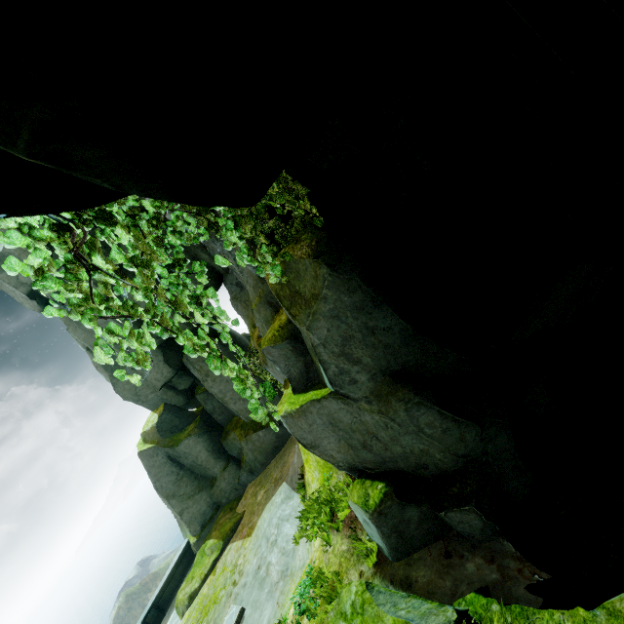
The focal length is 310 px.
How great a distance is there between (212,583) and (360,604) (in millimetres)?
10443

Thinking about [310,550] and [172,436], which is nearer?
[310,550]

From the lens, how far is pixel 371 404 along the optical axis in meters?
4.81

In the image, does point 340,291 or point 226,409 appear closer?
point 340,291

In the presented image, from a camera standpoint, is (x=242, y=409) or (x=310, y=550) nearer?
(x=310, y=550)

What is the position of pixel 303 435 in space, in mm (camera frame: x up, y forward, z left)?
(-2224, 5625, 149)

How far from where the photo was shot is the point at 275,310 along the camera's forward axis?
22.8 ft

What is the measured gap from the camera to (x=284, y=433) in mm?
15023

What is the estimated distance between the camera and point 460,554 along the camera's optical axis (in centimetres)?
453

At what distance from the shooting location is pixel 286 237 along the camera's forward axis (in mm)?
5566

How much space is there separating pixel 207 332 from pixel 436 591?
4.69 metres

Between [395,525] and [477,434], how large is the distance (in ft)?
6.04

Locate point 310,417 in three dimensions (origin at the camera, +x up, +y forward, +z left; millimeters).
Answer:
(-1833, 5406, 25)

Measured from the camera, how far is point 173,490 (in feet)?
52.4

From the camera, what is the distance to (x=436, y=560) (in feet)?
15.2

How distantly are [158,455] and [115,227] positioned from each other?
53.5 ft

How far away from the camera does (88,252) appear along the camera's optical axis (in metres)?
2.95

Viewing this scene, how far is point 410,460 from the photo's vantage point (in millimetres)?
4926

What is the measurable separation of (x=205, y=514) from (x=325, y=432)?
14.4m

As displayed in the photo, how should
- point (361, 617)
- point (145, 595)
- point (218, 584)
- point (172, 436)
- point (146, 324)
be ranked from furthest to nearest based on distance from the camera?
point (145, 595)
point (172, 436)
point (218, 584)
point (361, 617)
point (146, 324)

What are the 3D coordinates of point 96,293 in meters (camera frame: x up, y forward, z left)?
(0.16, 2.85, 1.97)

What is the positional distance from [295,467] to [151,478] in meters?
9.35

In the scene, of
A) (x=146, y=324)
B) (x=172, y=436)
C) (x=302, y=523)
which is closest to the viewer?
(x=146, y=324)
